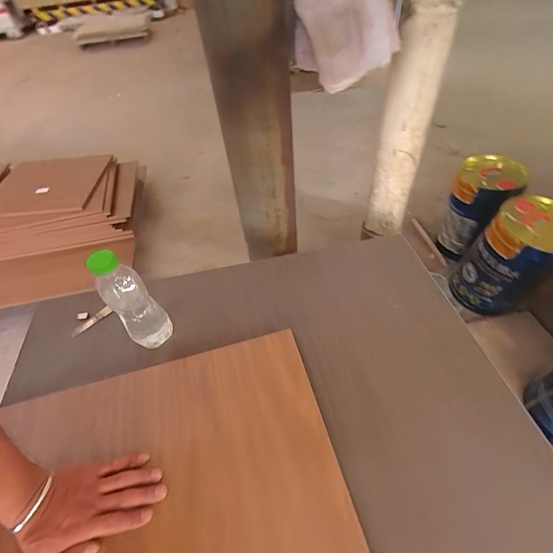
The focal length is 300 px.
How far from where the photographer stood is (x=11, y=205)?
1476 mm

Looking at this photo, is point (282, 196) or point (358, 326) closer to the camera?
point (358, 326)

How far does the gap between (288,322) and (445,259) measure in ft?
4.04

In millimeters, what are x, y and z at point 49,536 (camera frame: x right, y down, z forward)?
(-279, 319, 373)

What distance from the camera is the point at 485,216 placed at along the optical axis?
1.30 meters

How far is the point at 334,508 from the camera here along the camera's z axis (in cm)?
40.7

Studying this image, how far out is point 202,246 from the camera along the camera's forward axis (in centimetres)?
167.0

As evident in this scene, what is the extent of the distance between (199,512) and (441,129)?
261.5 centimetres

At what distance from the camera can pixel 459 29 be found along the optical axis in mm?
1413

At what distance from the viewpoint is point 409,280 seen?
620mm

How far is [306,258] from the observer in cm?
70.4

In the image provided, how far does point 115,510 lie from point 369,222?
0.83m

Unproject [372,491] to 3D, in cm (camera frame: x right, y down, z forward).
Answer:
(17.6, 39.6, 55.9)

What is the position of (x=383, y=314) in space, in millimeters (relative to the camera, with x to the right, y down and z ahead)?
(221, 79, 629)

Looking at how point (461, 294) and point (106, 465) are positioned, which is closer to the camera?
point (106, 465)

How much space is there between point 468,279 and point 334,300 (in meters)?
0.84

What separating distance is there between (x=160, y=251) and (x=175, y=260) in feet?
0.30

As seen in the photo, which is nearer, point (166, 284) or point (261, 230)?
point (166, 284)

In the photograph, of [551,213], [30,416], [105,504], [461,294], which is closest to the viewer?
[105,504]

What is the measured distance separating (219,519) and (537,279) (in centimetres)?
121.4

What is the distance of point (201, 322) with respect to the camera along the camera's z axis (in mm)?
676

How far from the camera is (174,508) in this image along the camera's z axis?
0.42 m

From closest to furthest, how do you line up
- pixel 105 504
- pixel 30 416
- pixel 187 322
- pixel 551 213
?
pixel 105 504, pixel 30 416, pixel 187 322, pixel 551 213
